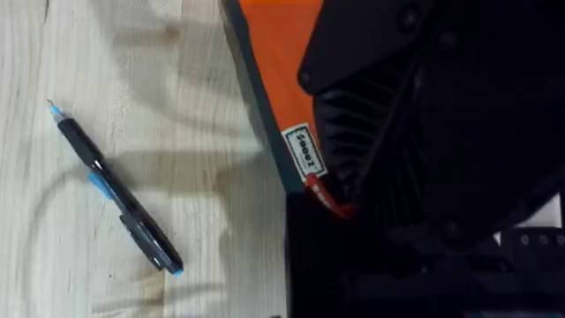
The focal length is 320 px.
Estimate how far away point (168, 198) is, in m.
0.234
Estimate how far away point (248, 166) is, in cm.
24.9
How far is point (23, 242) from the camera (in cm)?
21.1
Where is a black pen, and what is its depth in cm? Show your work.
Position in the image: (115, 187)
Edge pixels: (47, 101), (177, 274)
Span in pixels = sqrt((177 - 47)^2 + (274 - 101)^2) = 216 px
Actual span ≈ 15.0 cm
Distance = focal length * actual span / span in pixels = 320 * 15.0 / 216 = 22.2 cm
